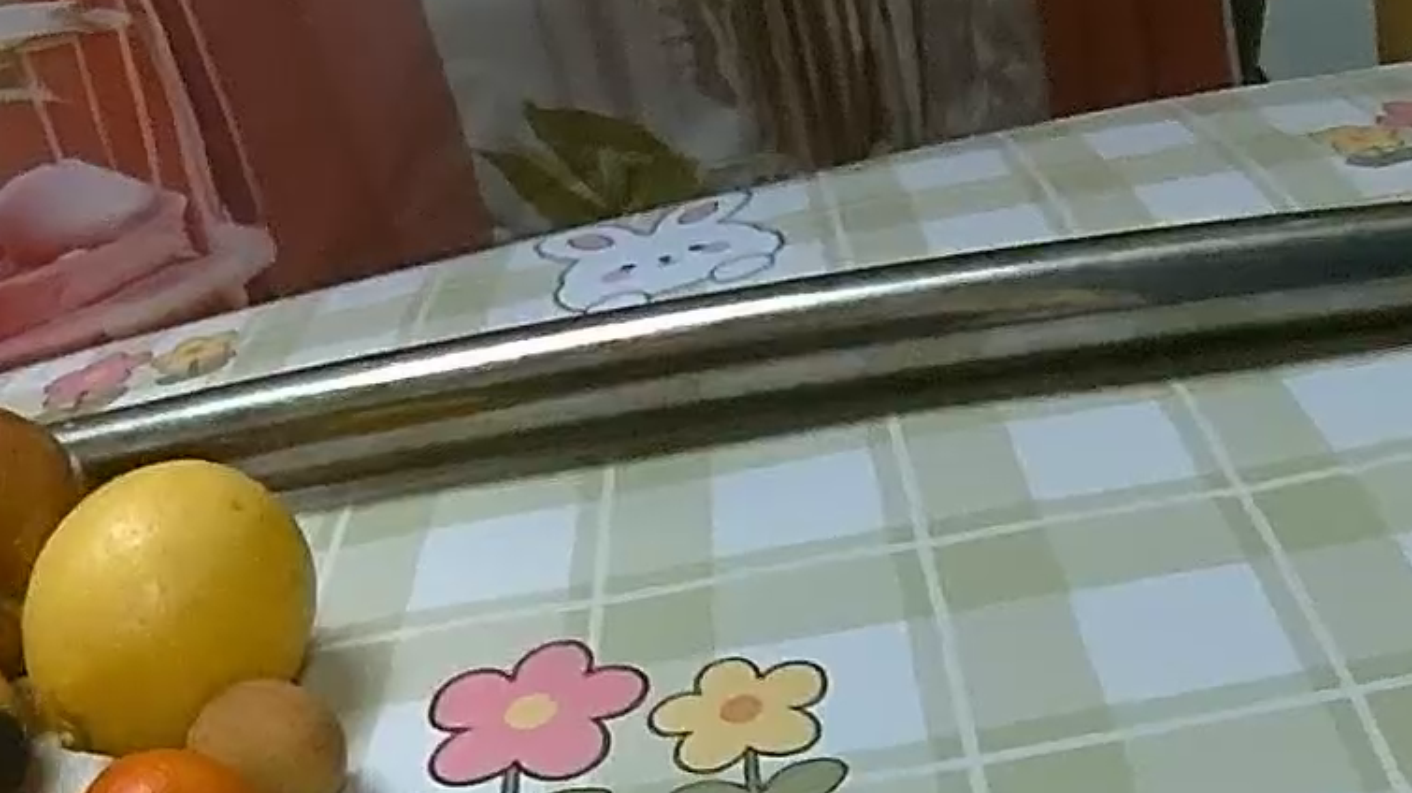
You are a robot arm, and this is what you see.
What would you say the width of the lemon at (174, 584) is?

0.058 meters.

